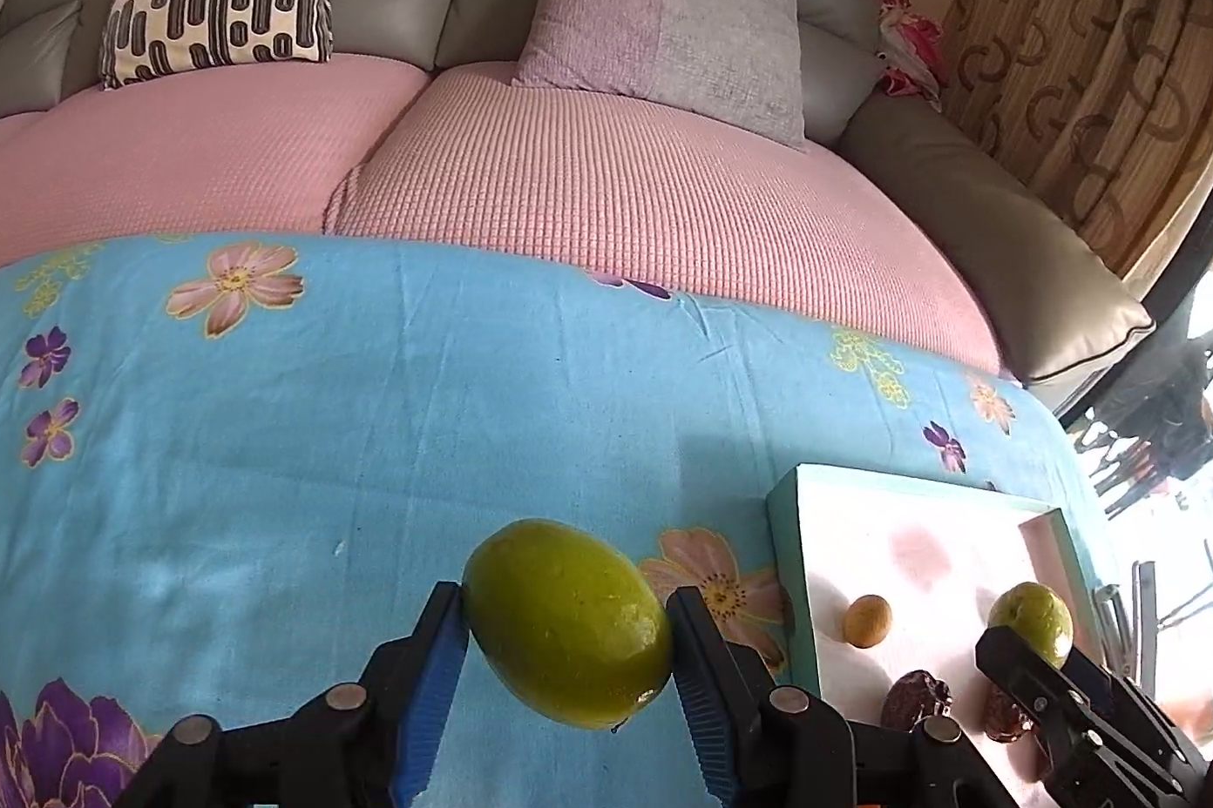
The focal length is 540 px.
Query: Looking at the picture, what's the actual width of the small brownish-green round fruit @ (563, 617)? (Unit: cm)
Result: approx. 3.6cm
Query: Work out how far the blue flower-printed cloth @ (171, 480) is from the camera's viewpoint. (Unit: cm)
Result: approx. 19.7cm
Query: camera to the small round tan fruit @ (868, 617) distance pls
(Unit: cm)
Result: approx. 21.1cm
